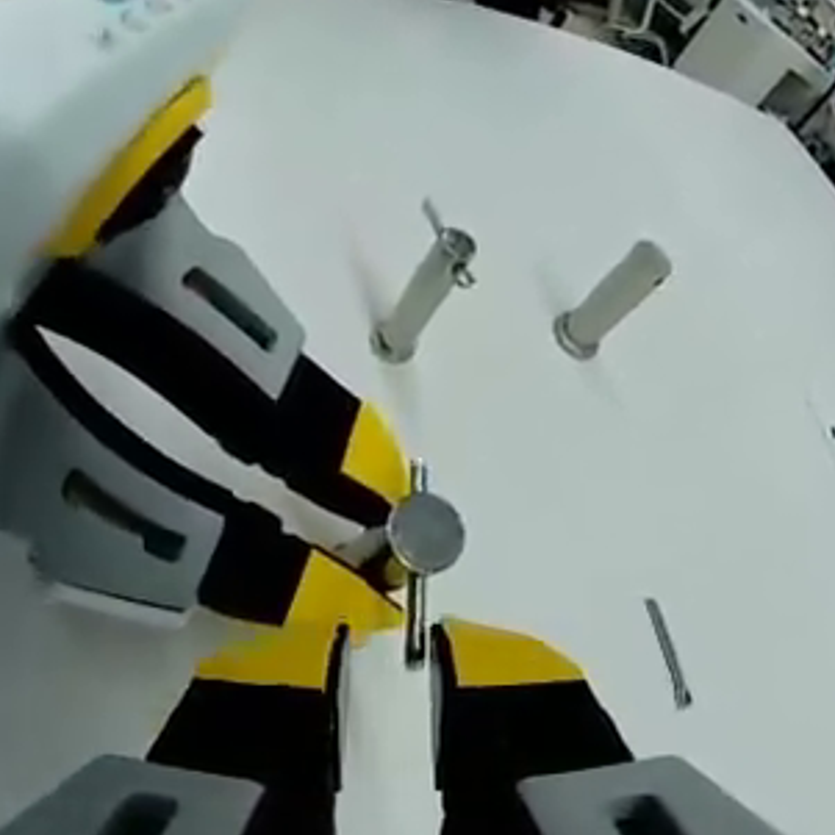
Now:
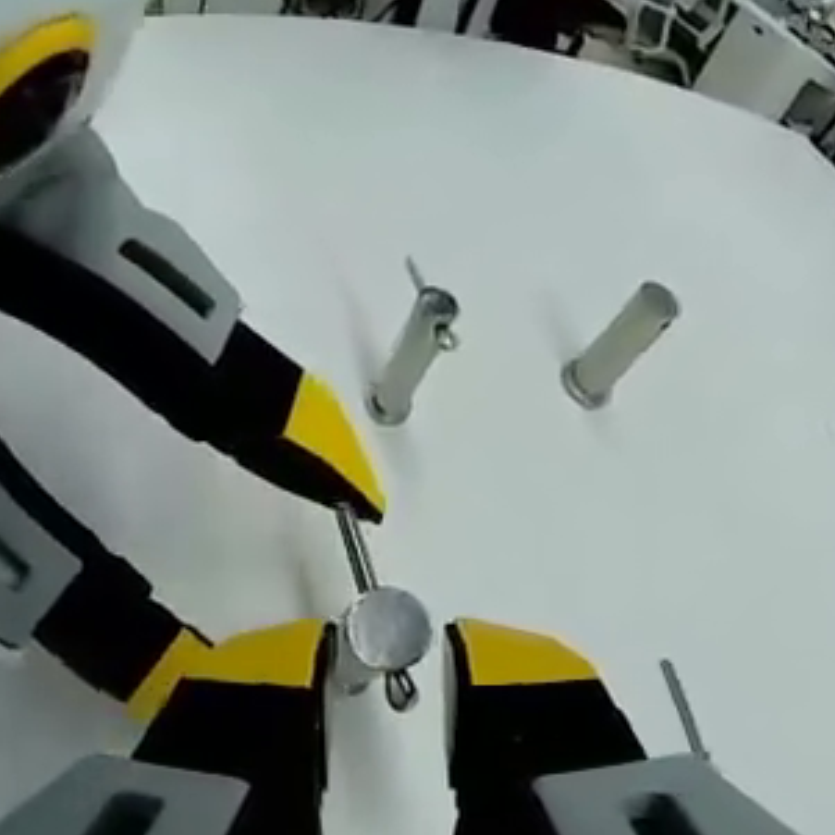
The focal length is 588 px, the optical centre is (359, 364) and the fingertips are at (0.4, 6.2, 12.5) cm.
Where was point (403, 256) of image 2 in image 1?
[420, 198]
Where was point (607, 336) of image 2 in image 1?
[600, 289]
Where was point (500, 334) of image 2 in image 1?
[501, 284]
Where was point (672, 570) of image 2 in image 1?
[655, 516]
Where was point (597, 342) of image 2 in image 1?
[591, 295]
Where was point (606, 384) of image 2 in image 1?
[596, 336]
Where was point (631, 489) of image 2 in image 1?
[617, 436]
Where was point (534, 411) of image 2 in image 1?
[529, 357]
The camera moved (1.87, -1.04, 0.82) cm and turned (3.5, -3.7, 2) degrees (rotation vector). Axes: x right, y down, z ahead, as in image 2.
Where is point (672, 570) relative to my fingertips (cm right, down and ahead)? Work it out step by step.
Same point in image 1: (655, 516)
Lens distortion: too large to triangulate
Depth by eye ≈ 21.4 cm
Right of the camera ≈ 13.3 cm
Down from the camera ≈ 8.8 cm
Offset = (right, down, depth) - fingertips = (13.3, 8.8, 21.4) - (0.4, 6.2, 12.5) = (12.9, 2.6, 8.9) cm
Between the fingers? no
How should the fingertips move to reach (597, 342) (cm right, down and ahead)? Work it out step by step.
Same point in image 1: (591, 295)
Lens distortion: small
Corrected for the turn = (591, 295) rotated by (-3.5, 3.7, -2) degrees = (633, 321)
Parallax in x = 633 - 597 = 36 px
Pixels from centre = 633 - 359 = 274 px
Depth = (focal length · move right - pixels from centre · move ahead) / parallax = (588 · 1.87 - 274 · 0.82) / 36 = (1099.56 - 224.68) / 36 = 874.88 / 36 = 24.3 cm
Right of the camera ≈ 10.4 cm
Down from the camera ≈ -0.9 cm
Offset = (right, down, depth) - fingertips = (10.4, -0.9, 24.3) - (0.4, 6.2, 12.5) = (10.0, -7.1, 11.8) cm
Between the fingers? no
